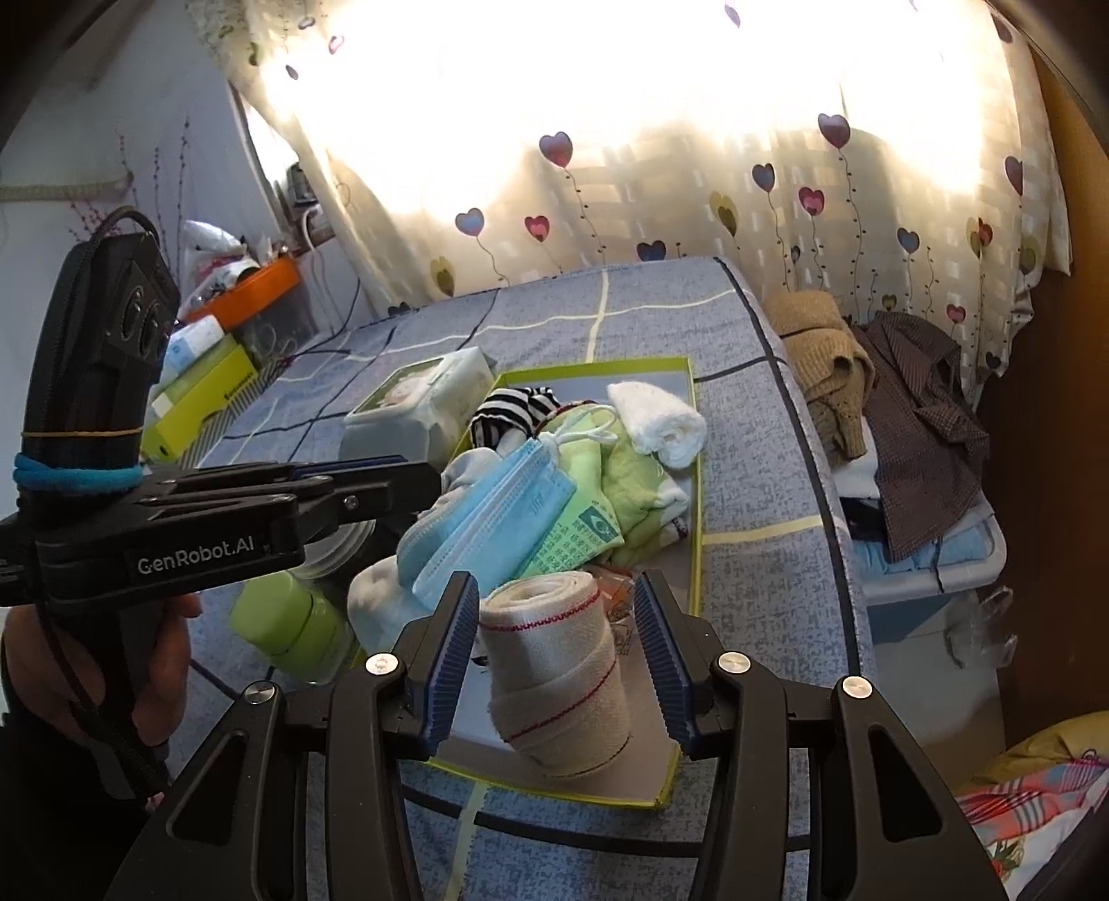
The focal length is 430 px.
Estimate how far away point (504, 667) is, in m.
0.110
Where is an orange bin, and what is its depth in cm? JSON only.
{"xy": [260, 289], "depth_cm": 66.4}
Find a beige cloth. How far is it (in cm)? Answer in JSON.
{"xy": [833, 370], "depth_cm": 40.5}
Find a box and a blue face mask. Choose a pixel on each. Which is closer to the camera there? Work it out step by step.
Box: at (641, 777), depth ≈ 13.7 cm
Blue face mask: at (521, 498), depth ≈ 18.0 cm
Depths: 13.7 < 18.0
Closer: box
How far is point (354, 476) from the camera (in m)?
0.136
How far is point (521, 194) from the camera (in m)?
0.591
